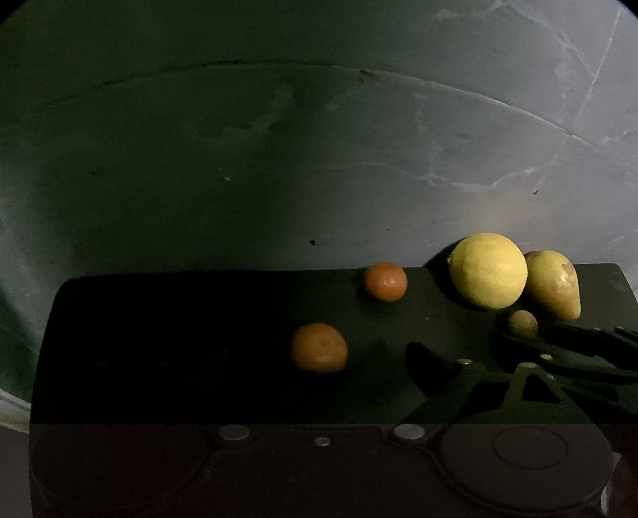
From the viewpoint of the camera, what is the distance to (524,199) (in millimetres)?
177

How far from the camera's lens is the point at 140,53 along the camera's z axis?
0.289ft

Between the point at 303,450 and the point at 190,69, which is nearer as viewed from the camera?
the point at 303,450

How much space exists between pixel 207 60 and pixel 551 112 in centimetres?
19.1

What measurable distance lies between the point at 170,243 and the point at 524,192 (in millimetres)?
243

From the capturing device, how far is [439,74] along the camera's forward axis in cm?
11.2

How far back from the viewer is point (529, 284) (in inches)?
7.31

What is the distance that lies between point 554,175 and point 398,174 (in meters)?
0.13

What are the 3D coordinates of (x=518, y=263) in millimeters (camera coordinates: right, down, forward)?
(128, -3, 161)

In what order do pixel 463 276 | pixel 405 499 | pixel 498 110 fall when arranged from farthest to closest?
pixel 463 276 > pixel 498 110 > pixel 405 499

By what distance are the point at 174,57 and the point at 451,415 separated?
0.16 metres

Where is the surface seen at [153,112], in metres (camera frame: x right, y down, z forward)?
(-0.077, -0.073, 0.111)

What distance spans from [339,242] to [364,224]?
0.80 inches

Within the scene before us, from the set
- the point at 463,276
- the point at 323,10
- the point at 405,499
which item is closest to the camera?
the point at 405,499

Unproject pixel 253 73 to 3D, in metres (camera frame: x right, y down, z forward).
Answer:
(-0.028, -0.084, 0.107)

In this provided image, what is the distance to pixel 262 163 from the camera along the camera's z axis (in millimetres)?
144

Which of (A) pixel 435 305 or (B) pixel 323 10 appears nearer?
(B) pixel 323 10

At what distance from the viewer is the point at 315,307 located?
0.622 feet

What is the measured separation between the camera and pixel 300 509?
0.04 metres

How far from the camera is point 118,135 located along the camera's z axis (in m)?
0.12

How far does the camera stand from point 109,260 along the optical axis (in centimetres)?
17.7

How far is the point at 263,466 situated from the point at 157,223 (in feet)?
0.52

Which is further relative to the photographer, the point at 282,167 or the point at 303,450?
the point at 282,167
